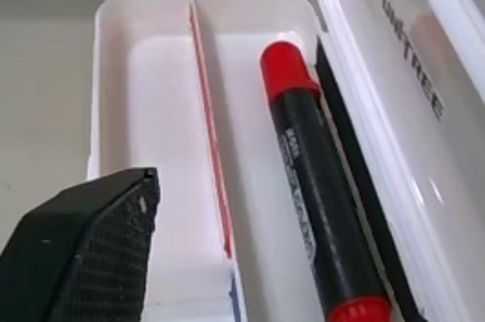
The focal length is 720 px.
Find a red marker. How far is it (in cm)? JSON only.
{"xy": [325, 191], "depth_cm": 22.0}
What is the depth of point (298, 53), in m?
0.28
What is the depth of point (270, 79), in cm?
26.4
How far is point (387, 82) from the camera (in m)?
0.23
